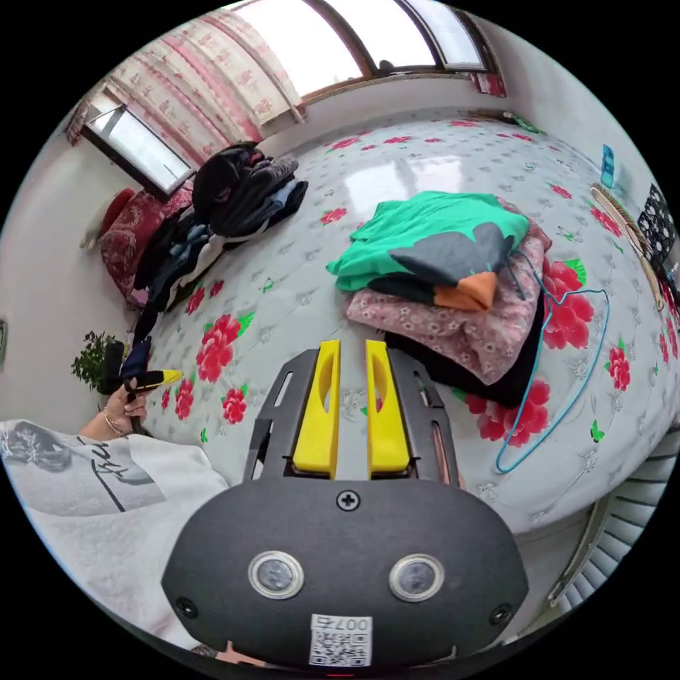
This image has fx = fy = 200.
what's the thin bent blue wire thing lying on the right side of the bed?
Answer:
It's a clothes hanger.
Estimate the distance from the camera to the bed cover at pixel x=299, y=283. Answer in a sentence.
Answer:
The bed cover at pixel x=299, y=283 appears at a camera distance of 44.8 centimetres.
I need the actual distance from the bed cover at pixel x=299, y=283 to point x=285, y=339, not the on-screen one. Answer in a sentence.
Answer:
Measured point to point, the bed cover at pixel x=299, y=283 and point x=285, y=339 are 14.3 centimetres apart.
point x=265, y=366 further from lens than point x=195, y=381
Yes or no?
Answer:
no
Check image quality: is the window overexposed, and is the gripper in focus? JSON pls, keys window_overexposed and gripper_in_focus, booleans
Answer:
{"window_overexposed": true, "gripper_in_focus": true}
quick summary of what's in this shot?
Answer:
A fisheye view of a black gripper with yellow jaws over a floral-patterned bed with piles of clothes and a hanger on it, with a person's arm at left and a window behind.
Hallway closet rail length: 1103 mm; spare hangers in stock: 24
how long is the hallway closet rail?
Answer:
1103 mm
